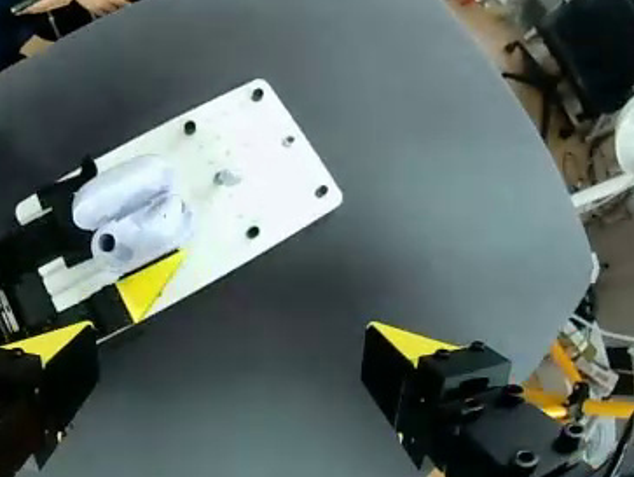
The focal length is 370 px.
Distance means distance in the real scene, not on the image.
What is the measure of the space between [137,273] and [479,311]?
395 mm

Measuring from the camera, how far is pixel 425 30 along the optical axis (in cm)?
46.8

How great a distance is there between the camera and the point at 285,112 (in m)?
0.372

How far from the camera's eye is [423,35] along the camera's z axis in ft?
1.523

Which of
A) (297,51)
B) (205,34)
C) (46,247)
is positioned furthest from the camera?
(297,51)

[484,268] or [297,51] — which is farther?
[484,268]

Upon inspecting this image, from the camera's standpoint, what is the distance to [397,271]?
1.278 ft

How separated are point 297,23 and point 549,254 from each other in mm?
474

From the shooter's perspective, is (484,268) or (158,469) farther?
(484,268)

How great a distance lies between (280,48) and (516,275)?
414 millimetres

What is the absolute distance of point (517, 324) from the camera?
1.427 feet

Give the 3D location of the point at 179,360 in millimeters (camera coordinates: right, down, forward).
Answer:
(-122, 116, 312)

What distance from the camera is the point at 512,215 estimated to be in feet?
1.496

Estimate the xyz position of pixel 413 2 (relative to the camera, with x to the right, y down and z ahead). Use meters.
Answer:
(0.167, -0.352, 0.475)

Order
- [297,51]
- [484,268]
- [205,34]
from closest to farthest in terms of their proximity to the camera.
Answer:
[205,34] → [297,51] → [484,268]

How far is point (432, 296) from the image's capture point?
399 mm

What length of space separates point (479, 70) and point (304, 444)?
0.546 m

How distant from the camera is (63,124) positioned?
0.306 metres

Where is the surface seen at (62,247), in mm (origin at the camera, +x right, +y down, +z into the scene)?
(-119, 7, 145)

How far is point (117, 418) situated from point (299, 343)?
0.628 ft

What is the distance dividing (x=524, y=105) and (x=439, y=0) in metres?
1.416

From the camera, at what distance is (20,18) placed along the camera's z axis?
52.5cm

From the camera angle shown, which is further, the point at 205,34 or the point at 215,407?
the point at 205,34
